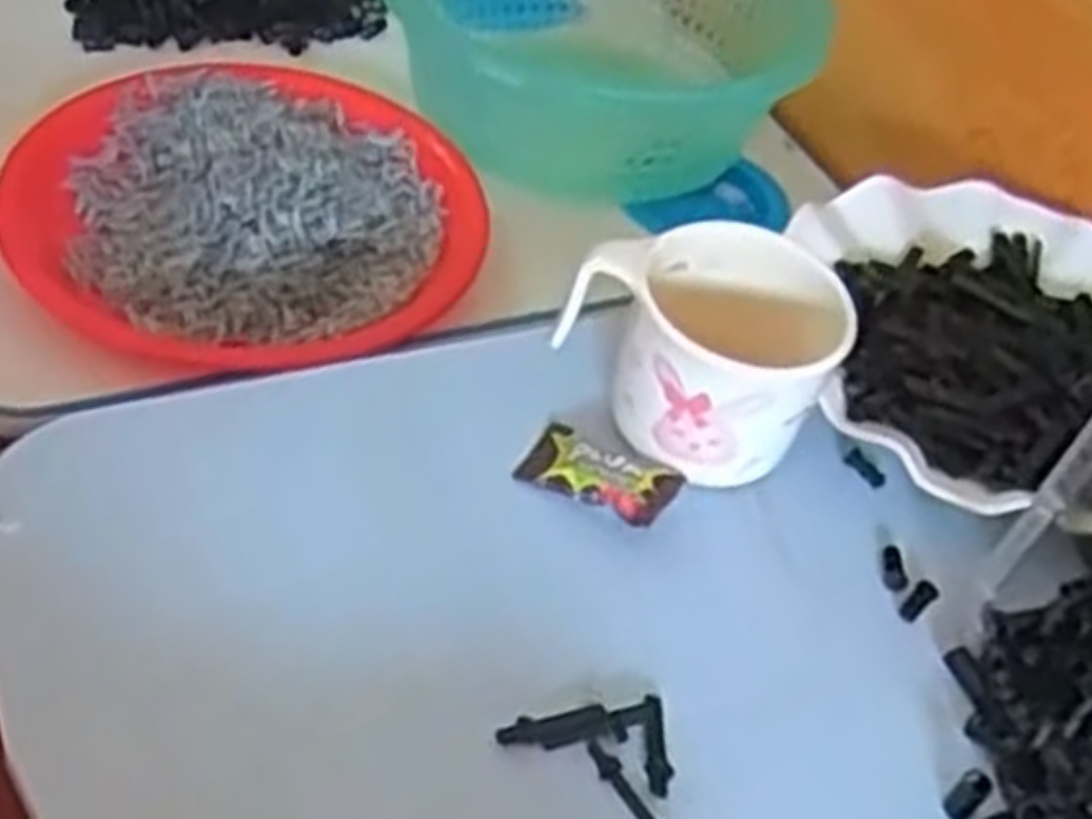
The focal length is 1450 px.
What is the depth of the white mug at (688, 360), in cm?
52.3
